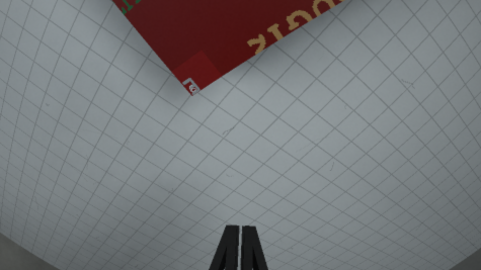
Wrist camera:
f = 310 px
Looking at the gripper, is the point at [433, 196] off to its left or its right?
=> right
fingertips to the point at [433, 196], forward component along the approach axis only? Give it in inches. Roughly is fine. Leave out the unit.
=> 3
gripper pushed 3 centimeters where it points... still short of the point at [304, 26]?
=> yes
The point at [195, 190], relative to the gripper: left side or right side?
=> left
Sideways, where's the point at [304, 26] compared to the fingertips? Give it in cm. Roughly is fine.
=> right 3
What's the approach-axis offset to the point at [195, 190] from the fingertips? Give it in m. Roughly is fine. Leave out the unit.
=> 0.08
